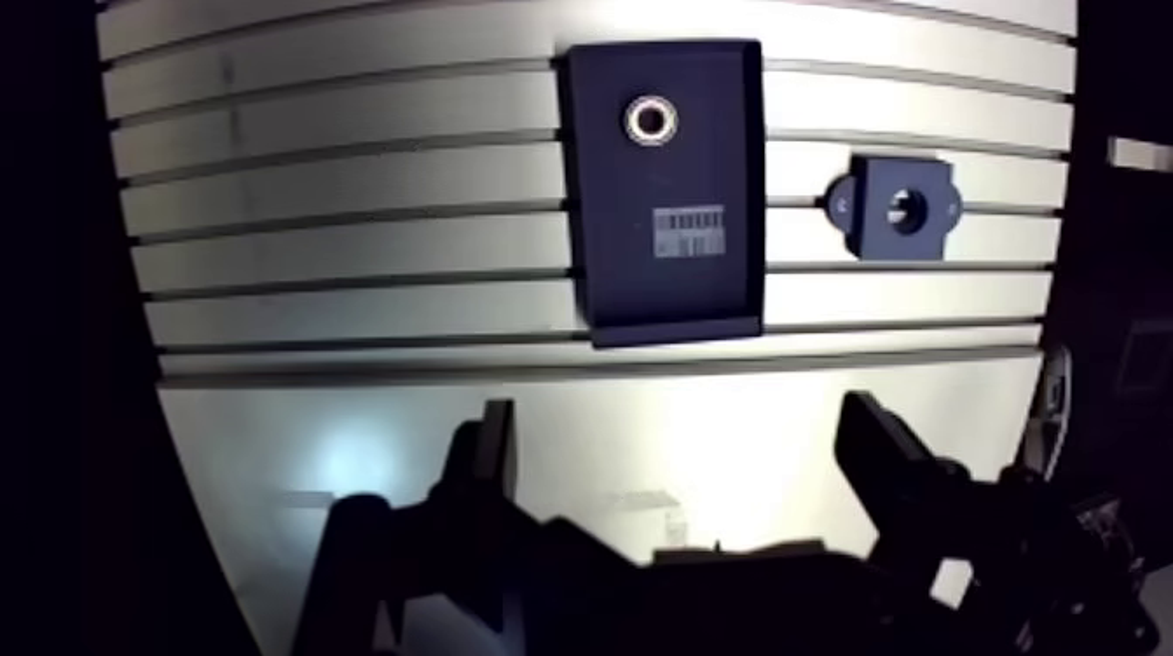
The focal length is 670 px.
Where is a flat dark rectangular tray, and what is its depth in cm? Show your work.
Pixel: (611, 227)
Edges: (568, 197), (763, 187)
Size in the image = sqrt((763 - 568)^2 + (197 - 187)^2) = 195 px
Real size ≈ 13.5 cm
Depth = focal length * real size / size in the image = 670 * 13.5 / 195 = 46.4 cm
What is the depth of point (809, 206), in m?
0.47
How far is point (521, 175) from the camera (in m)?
0.46
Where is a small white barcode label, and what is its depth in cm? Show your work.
Pixel: (690, 229)
Edges: (654, 233), (725, 230)
Size in the image = sqrt((725 - 654)^2 + (233 - 230)^2) = 71 px
Real size ≈ 5.2 cm
Depth = focal length * real size / size in the image = 670 * 5.2 / 71 = 49.1 cm
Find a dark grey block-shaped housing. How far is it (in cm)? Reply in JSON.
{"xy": [870, 232], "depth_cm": 44.3}
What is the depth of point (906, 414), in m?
0.52
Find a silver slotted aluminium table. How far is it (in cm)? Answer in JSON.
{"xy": [349, 280], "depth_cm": 49.1}
